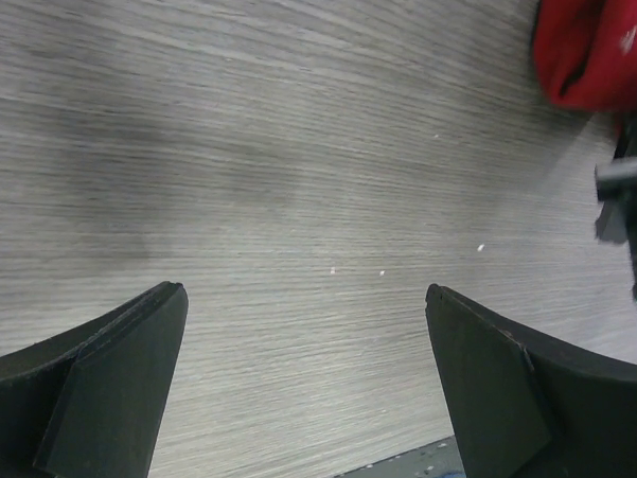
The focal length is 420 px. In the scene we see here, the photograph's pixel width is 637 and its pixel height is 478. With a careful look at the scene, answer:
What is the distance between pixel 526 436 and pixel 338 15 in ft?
0.489

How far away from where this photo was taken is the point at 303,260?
200 mm

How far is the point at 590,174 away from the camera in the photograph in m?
0.300

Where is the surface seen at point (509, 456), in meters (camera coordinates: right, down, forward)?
(0.041, 0.047, 0.088)

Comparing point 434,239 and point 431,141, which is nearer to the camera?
point 431,141

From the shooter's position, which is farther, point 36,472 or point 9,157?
point 9,157

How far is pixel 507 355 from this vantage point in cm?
9.0

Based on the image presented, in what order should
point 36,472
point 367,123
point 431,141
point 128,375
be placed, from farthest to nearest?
point 431,141, point 367,123, point 128,375, point 36,472

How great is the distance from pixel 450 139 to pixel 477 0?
0.206 ft

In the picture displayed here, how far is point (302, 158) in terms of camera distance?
0.176 metres

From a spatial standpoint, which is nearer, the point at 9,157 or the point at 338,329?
the point at 9,157

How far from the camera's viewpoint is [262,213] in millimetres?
178

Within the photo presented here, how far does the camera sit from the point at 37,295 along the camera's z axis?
0.146 m

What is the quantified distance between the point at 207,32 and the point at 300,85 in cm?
4.0

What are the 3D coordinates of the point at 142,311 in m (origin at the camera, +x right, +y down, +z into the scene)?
(-0.048, 0.020, 0.112)

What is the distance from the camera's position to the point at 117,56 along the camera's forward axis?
0.128 meters

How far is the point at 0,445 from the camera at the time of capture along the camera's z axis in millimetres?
60

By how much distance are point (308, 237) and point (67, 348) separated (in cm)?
12.3

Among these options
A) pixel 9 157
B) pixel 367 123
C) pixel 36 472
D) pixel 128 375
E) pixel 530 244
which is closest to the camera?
pixel 36 472

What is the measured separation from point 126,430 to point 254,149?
106 mm

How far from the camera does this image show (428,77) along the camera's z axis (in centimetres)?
19.1

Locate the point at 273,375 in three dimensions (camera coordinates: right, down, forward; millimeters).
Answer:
(-24, 74, 225)

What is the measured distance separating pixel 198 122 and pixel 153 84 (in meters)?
0.019
